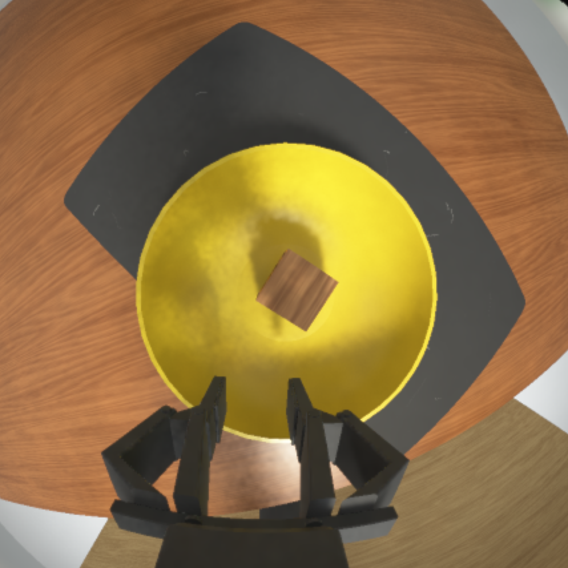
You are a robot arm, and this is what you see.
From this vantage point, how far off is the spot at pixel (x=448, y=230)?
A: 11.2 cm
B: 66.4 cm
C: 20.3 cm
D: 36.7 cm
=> C: 20.3 cm
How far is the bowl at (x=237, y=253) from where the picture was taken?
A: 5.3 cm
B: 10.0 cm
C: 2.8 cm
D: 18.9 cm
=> D: 18.9 cm
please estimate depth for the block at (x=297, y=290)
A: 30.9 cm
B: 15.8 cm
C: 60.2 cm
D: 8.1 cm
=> B: 15.8 cm
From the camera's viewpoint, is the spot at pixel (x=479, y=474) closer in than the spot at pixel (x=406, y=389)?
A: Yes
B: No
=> B: No
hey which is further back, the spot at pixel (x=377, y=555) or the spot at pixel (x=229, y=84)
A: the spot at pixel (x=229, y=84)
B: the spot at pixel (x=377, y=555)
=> B: the spot at pixel (x=377, y=555)
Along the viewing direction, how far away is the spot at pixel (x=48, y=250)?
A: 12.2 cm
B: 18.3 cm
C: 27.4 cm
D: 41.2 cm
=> B: 18.3 cm
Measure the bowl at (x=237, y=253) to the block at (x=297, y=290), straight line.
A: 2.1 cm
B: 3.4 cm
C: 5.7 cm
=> C: 5.7 cm
